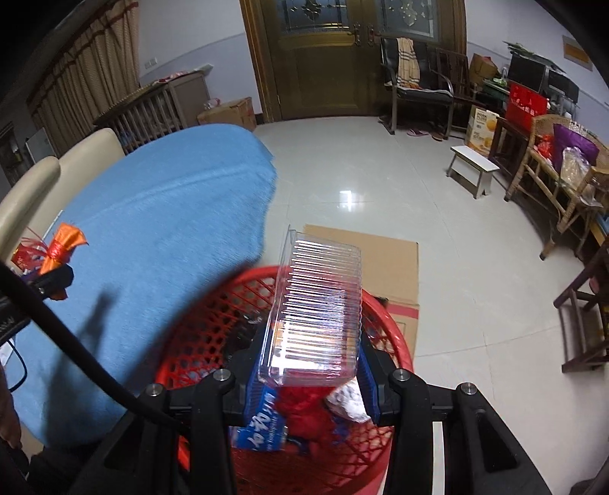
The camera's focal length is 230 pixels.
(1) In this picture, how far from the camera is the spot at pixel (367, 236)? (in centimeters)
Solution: 42.2 cm
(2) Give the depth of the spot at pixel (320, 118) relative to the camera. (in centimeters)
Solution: 214.7 cm
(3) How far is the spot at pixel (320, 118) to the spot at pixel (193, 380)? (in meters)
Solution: 2.610 m
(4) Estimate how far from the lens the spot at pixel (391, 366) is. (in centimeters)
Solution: 8.0 cm
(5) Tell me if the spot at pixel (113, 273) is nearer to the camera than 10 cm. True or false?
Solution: false
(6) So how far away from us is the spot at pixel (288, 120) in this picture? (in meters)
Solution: 2.223 m
